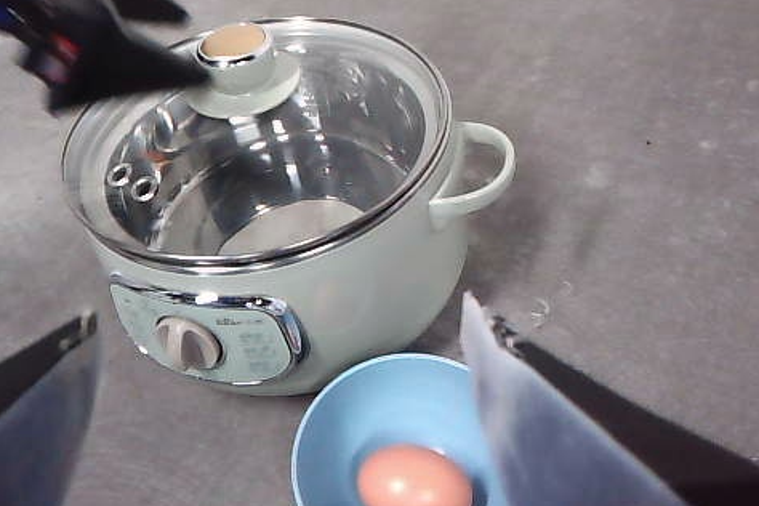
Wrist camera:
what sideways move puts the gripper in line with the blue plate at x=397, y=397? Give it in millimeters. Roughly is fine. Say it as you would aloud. Sixty-two millimetres to the right.
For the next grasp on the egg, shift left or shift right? Right.
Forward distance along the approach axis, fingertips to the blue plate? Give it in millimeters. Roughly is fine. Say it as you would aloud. Two hundred eighteen millimetres.
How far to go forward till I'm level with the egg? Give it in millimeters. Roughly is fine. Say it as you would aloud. One hundred sixty-eight millimetres.
